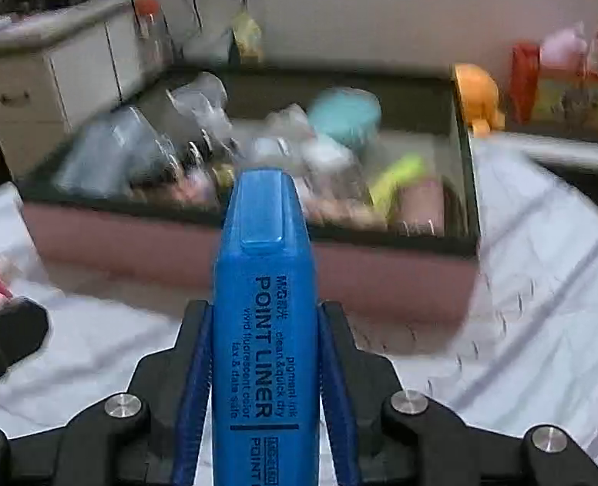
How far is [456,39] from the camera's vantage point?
46.78 inches

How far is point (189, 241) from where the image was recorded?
24.7 cm

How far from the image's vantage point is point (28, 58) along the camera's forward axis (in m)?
0.924

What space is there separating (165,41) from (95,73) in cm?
29.1

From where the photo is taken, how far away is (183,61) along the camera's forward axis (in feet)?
1.401

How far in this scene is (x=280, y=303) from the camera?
10.9 centimetres

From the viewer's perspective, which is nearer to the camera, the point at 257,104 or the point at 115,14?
the point at 257,104

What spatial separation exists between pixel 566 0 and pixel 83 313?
1.351m

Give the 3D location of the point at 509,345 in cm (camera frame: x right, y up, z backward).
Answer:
(10.7, -5.3, -22.2)

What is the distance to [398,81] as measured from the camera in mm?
389

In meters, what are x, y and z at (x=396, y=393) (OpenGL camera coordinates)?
(0.019, -0.029, -0.086)

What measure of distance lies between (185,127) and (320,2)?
105.1cm

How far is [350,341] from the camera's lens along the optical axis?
101mm

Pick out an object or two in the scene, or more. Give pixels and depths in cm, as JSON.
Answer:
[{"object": "red basket", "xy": [572, 94], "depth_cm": 100.0}, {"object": "blue highlighter marker", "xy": [265, 363], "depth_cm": 10.3}]

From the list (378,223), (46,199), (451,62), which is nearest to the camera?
(378,223)

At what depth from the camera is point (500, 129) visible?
1.053 metres

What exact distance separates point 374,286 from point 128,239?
0.139 meters

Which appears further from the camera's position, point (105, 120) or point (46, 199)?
point (105, 120)
